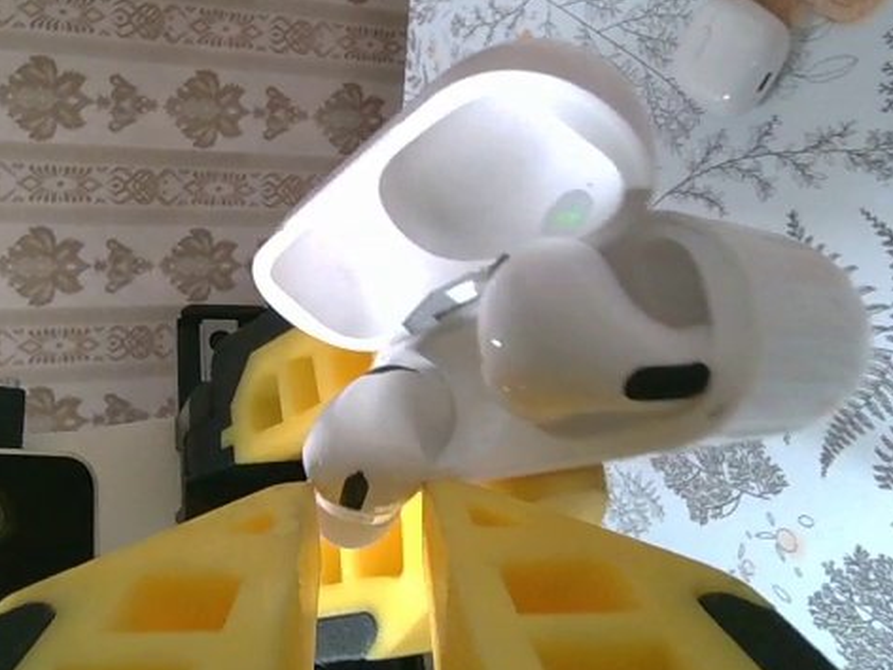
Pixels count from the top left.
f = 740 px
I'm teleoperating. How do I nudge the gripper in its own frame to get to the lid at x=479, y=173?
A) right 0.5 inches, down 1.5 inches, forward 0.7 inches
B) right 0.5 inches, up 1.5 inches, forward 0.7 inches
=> B) right 0.5 inches, up 1.5 inches, forward 0.7 inches
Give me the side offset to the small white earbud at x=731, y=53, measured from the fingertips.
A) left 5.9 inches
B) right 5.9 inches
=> B) right 5.9 inches
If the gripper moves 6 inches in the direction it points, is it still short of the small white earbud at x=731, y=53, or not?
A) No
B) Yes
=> B) Yes
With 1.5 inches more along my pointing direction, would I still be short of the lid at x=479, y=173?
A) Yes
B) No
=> B) No
